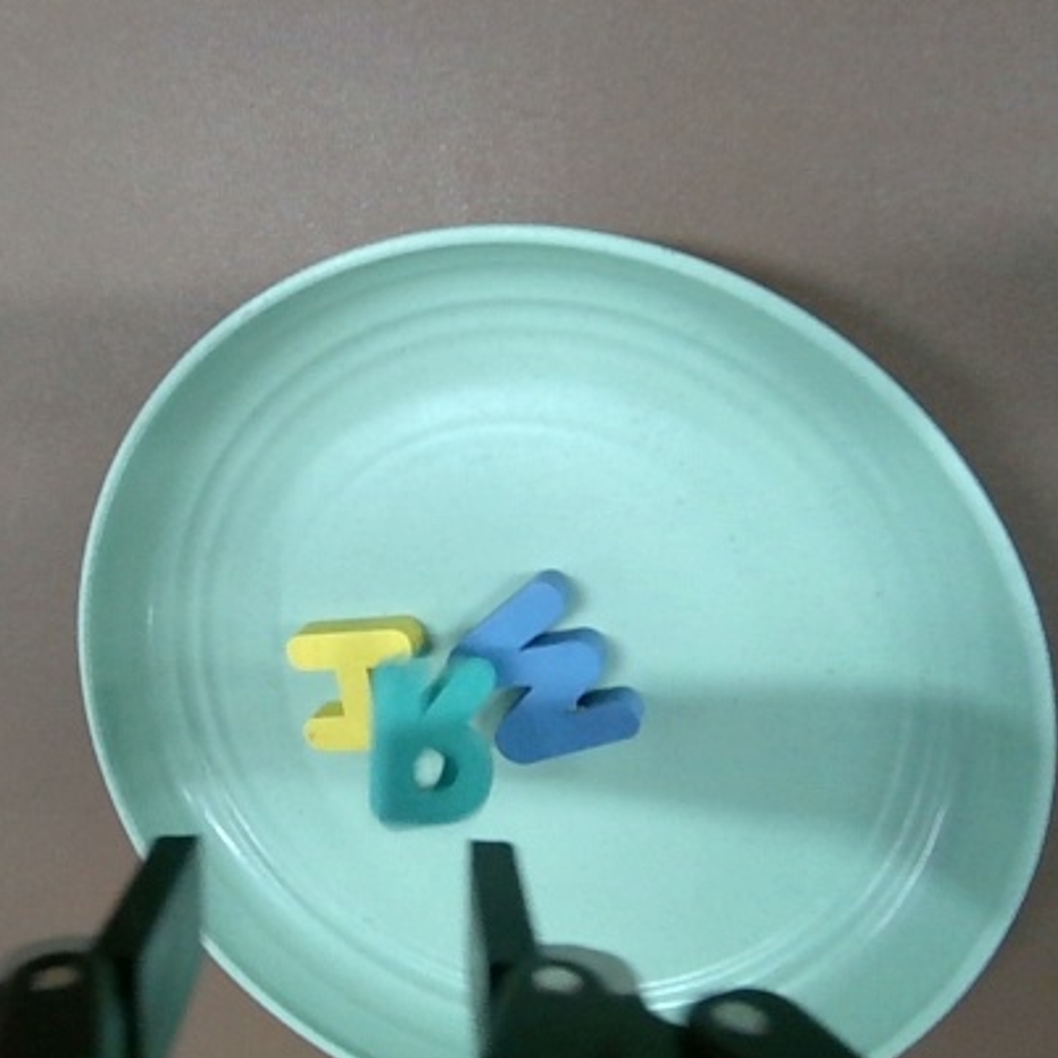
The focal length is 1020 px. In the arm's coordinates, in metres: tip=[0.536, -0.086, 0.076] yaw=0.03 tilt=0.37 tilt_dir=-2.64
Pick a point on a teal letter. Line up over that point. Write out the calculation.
Teal letter: at (432, 756)
Spot straight below the gripper: (448, 745)
Offset right in the picture ≈ -0.005 m
Offset up in the picture ≈ -0.007 m
Picture right, in the arm's axes = (cos(yaw), sin(yaw)) = (cos(0.03), sin(0.03)) = (1.000, 0.030)
Picture up, in the arm's axes = (-sin(yaw), cos(yaw)) = (-0.030, 1.000)
Move = offset right × picture right + offset up × picture up = -0.005 × (1.000, 0.030) + (-0.007) × (-0.030, 1.000) = (-0.005, -0.007) m
Goal = tip + move = (0.536, -0.086) + (-0.005, -0.007) = (0.531, -0.093) m
Length of the move = √((-0.005)² + (-0.007)²) = 0.009 m
Lined up before moving (within 0.02 m)? 0.009 < 0.02, so yes
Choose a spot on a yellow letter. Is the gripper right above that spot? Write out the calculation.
Yellow letter: at (351, 680)
Spot straight below the gripper: (448, 745)
Offset right in the picture ≈ -0.025 m
Offset up in the picture ≈ 0.011 m
Picture right, in the arm's axes = (cos(yaw), sin(yaw)) = (cos(0.03), sin(0.03)) = (1.000, 0.030)
Picture up, in the arm's axes = (-sin(yaw), cos(yaw)) = (-0.030, 1.000)
Move = offset right × picture right + offset up × picture up = -0.025 × (1.000, 0.030) + 0.011 × (-0.030, 1.000) = (-0.025, 0.010) m
Goal = tip + move = (0.536, -0.086) + (-0.025, 0.010) = (0.511, -0.076) m
Length of the move = √((-0.025)² + 0.010²) = 0.027 m
Lined up (within 0.02 m)? 0.027 ≥ 0.02, so no
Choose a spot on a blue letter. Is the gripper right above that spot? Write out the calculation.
Blue letter: at (548, 677)
Spot straight below the gripper: (448, 745)
Offset right in the picture ≈ 0.022 m
Offset up in the picture ≈ 0.017 m
Picture right, in the arm's axes = (cos(yaw), sin(yaw)) = (cos(0.03), sin(0.03)) = (1.000, 0.030)
Picture up, in the arm's axes = (-sin(yaw), cos(yaw)) = (-0.030, 1.000)
Move = offset right × picture right + offset up × picture up = 0.022 × (1.000, 0.030) + 0.017 × (-0.030, 1.000) = (0.021, 0.018) m
Goal = tip + move = (0.536, -0.086) + (0.021, 0.018) = (0.557, -0.068) m
Length of the move = √(0.021² + 0.018²) = 0.028 m
Lined up (within 0.02 m)? 0.028 ≥ 0.02, so no
